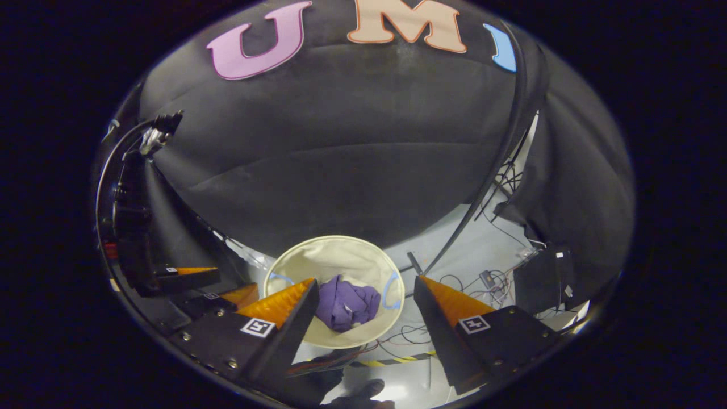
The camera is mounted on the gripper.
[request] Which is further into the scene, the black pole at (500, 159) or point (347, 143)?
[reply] Point (347, 143).
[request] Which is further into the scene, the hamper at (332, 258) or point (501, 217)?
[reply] Point (501, 217).
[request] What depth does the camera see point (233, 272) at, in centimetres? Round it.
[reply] About 67 cm.
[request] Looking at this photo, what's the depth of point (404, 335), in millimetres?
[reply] About 660 mm.
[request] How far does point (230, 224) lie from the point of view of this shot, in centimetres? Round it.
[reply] About 55 cm.
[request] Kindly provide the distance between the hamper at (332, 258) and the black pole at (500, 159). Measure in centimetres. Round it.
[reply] About 59 cm.
